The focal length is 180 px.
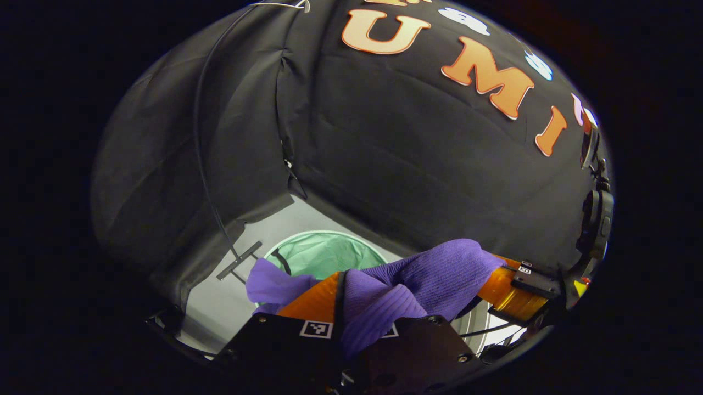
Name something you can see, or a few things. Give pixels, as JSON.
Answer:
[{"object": "purple garment", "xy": [434, 277]}, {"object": "green laundry hamper", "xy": [324, 254]}]

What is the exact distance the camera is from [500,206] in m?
0.59

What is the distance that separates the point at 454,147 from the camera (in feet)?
1.97

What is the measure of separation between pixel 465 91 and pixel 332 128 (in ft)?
2.10

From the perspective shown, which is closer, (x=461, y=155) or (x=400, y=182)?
(x=461, y=155)

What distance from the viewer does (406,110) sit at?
58.3cm

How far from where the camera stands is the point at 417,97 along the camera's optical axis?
532 millimetres

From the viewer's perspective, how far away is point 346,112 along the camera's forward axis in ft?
2.31

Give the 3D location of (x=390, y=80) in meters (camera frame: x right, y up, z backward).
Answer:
(0.161, 0.546, -0.533)

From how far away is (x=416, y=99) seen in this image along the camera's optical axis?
1.770ft

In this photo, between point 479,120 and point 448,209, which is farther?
point 448,209

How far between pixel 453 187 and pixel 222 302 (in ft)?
3.93

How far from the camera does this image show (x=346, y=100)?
2.188 feet

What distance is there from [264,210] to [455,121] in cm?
101.6

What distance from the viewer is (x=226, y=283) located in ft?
1.82

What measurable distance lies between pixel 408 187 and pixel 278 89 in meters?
0.77

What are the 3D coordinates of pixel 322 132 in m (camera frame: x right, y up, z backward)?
(-0.144, 0.392, -0.823)
